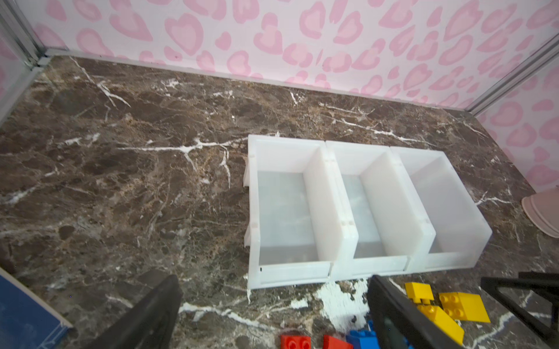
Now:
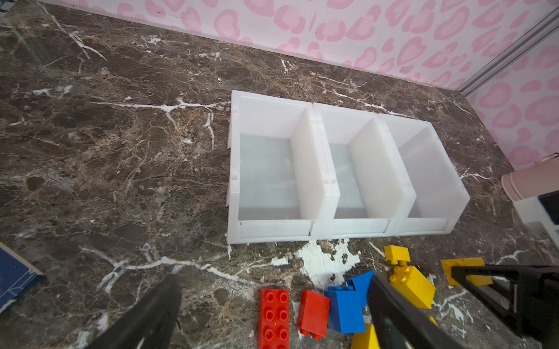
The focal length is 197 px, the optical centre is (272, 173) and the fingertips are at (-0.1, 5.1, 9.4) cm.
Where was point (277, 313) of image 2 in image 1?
out of view
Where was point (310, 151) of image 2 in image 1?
[325, 190]
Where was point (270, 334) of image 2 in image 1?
out of view
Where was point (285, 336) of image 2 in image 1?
out of view
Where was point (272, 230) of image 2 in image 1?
[291, 274]
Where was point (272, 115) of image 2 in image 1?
[286, 154]
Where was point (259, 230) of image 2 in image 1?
[279, 275]
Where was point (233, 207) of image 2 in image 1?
[253, 254]
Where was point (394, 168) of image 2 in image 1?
[410, 204]
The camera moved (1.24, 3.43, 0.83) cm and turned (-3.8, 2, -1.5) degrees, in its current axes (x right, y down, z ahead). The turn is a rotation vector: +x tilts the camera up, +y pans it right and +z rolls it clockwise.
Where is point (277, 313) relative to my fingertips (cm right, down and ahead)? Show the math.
Match in image 1: out of view, so can't triangulate
Estimated depth ≈ 22.1 cm
Right of the camera ≈ 0.6 cm
Down from the camera ≈ 14.7 cm
Offset = (right, down, depth) - fingertips = (0.6, 14.7, 22.1) - (-0.1, 5.1, 9.4) = (0.7, 9.6, 12.7) cm
Between the fingers? no
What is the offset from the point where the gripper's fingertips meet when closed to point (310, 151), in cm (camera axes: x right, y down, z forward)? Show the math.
Match in image 1: (325, 190)
Lens distortion: small, but non-square pixels can throw off triangulation
Estimated depth ≈ 27.8 cm
Right of the camera ≈ 5.3 cm
Down from the camera ≈ -2.9 cm
Offset = (right, down, depth) - fingertips = (5.3, -2.9, 27.8) - (-0.1, 5.1, 9.4) = (5.4, -8.0, 18.4) cm
Between the fingers? no
